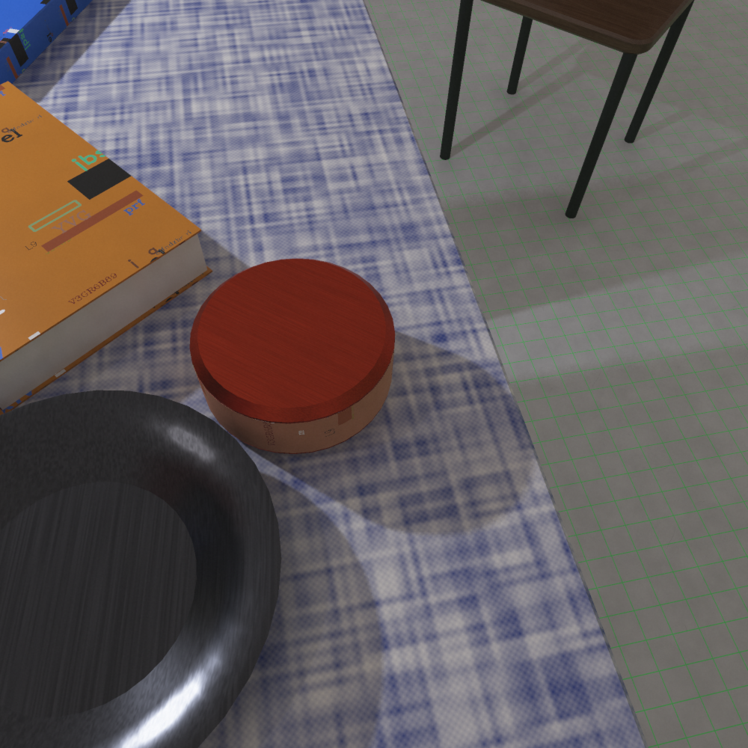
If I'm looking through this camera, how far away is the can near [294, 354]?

25.5 centimeters.

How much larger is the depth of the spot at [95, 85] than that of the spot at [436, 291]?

Estimated 8.9 centimeters.

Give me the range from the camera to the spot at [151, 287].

Maybe 30.1 centimeters.

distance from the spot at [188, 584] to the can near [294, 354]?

That's roughly 9.5 centimeters.

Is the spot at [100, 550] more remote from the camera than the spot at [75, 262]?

no

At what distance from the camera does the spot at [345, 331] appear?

The camera is 26.2 centimeters from the spot at [345, 331].

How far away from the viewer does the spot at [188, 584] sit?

About 23.5 centimeters.

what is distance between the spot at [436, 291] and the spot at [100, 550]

About 19.1 centimeters, straight-line.

